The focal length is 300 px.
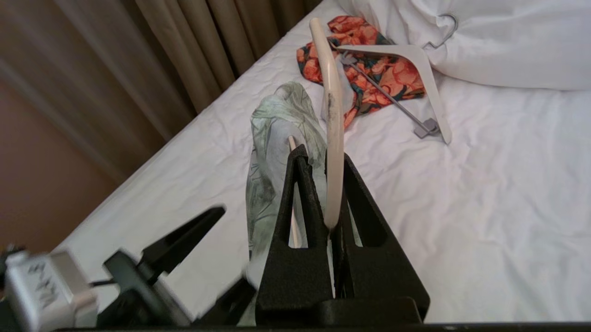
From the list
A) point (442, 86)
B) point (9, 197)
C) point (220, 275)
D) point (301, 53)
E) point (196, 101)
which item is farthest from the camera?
point (196, 101)

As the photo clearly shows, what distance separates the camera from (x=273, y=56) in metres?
1.01

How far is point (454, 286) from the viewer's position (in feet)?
1.49

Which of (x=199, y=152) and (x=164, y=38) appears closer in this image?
(x=199, y=152)

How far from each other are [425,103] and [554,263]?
427 millimetres

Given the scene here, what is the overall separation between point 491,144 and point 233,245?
0.57 meters

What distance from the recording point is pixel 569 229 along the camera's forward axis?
47.1cm

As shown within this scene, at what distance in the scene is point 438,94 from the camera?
0.68 m

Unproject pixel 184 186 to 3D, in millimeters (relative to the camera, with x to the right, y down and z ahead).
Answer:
(-266, 46, 703)

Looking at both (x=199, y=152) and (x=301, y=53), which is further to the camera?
(x=301, y=53)

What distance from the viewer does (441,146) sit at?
0.64 m

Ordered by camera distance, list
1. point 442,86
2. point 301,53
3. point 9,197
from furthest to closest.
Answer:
1. point 9,197
2. point 301,53
3. point 442,86

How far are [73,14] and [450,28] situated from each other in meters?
1.41

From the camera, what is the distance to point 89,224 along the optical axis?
0.68m

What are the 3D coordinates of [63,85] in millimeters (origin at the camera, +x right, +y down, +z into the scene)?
(-1004, -355, 1260)

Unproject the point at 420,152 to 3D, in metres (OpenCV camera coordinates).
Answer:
(0.269, -0.032, 0.643)

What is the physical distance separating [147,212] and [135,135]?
3.511 ft

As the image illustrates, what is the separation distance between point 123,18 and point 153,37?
155 millimetres

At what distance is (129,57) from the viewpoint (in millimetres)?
1415

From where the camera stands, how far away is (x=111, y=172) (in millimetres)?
1499

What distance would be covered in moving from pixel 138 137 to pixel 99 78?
0.34 meters

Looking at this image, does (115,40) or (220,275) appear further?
(115,40)

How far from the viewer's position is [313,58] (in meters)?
0.86
